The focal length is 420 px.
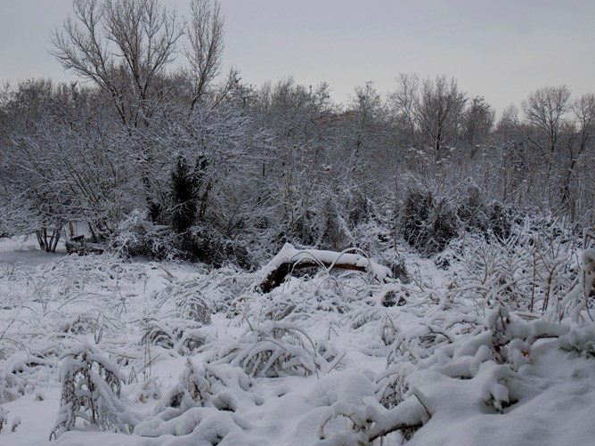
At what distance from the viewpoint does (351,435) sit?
1638 mm

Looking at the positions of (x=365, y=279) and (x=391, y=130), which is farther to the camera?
(x=391, y=130)

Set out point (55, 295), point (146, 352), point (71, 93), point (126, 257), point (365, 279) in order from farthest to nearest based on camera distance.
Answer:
1. point (71, 93)
2. point (126, 257)
3. point (55, 295)
4. point (365, 279)
5. point (146, 352)

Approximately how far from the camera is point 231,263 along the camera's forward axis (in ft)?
39.8

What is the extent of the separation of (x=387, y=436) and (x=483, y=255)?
4.01 m

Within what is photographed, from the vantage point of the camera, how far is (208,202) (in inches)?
566

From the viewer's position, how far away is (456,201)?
14.4 m

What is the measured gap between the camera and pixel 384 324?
153 inches

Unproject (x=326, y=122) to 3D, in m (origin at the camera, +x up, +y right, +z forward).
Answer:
(6.62, 1.89, 27.57)

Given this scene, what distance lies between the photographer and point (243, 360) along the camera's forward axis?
3167 mm

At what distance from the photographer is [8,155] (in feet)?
55.2

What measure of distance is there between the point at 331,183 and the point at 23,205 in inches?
461

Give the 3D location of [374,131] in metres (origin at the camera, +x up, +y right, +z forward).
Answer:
(6.09, 5.09, 27.90)

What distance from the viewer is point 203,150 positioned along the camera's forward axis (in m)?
13.6

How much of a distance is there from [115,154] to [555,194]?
15281 mm

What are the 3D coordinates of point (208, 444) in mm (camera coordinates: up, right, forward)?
(-1139, -457, 2160)

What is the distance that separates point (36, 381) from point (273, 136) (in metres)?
13.3

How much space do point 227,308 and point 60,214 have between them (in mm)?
11483

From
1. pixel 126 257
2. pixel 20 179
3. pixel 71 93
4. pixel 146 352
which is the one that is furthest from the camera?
pixel 71 93

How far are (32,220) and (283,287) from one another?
13.3m

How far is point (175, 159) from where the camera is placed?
44.3 feet

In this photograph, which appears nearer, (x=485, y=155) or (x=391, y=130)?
(x=485, y=155)

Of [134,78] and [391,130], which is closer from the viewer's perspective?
[134,78]
